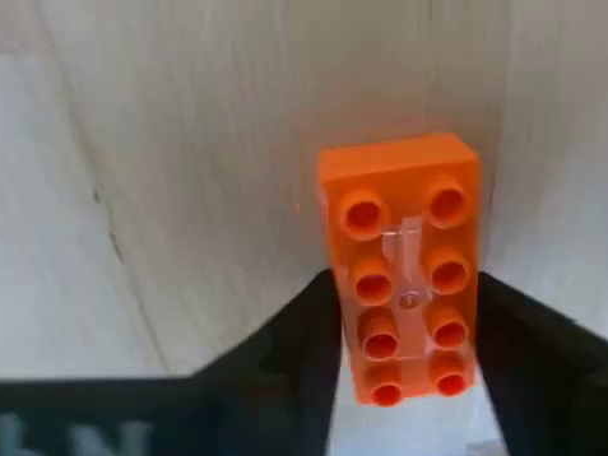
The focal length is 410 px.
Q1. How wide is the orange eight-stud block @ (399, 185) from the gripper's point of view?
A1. 30 millimetres

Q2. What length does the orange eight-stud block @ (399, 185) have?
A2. 61 millimetres

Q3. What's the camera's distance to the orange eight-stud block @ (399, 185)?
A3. 80 millimetres

